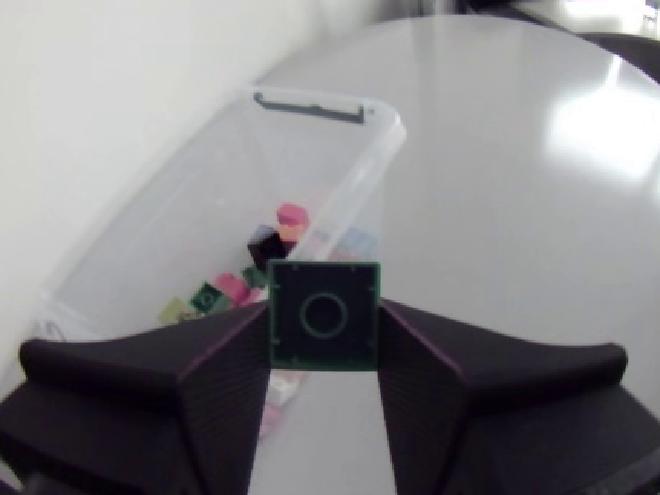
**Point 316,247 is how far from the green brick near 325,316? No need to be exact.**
90 mm or so.

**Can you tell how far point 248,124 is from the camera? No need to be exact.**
Roughly 329 mm.

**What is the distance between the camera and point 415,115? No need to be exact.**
Approximately 501 mm.

